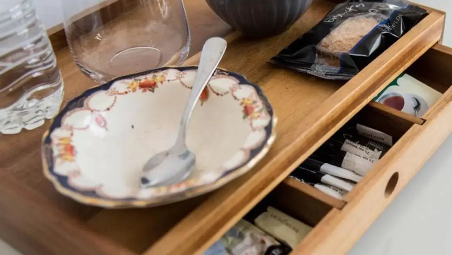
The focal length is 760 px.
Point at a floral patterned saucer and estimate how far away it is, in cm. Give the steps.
Pixel: (151, 128)
Edge pixels: (44, 157), (273, 115)
Size in pixels = √((273 - 44)² + (157 - 115)²) = 233 px
Real size ≈ 14.4 cm
Distance = focal length · real size / size in pixels = 760 · 14.4 / 233 = 47.0 cm
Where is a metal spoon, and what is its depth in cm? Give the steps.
Pixel: (180, 151)
Edge pixels: (160, 184), (219, 37)
Size in pixels = √((219 - 160)² + (184 - 37)²) = 158 px
Real size ≈ 9.5 cm
Distance = focal length · real size / size in pixels = 760 · 9.5 / 158 = 45.7 cm
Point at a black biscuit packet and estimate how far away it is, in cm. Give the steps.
Pixel: (349, 35)
Edge pixels: (277, 64), (418, 6)
Size in pixels = √((418 - 277)² + (64 - 6)²) = 152 px
Real size ≈ 11.2 cm
Distance = focal length · real size / size in pixels = 760 · 11.2 / 152 = 56.0 cm
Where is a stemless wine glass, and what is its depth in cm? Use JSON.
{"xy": [122, 6], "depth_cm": 51.7}
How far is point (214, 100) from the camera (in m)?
0.488
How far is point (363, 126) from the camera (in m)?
0.540
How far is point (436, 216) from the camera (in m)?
0.521
